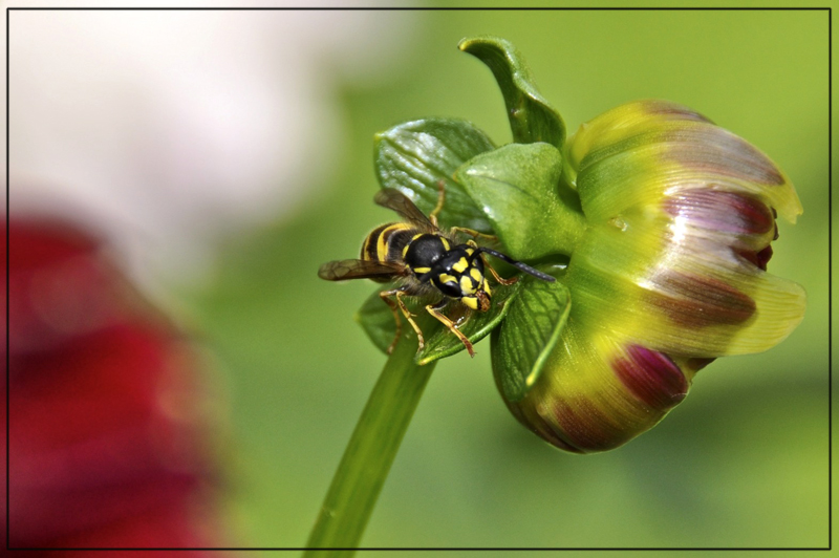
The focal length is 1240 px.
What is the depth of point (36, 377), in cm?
9.9
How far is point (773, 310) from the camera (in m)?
0.067
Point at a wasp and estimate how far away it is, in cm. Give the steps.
Pixel: (425, 265)
Opposite edges: (324, 263), (553, 280)
Size in pixels = sqrt((553 - 324)^2 + (280 - 263)^2) = 230 px
Real size ≈ 1.4 cm
Distance = focal length * real size / size in pixels = 1240 * 1.4 / 230 = 7.5 cm
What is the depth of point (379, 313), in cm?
8.1
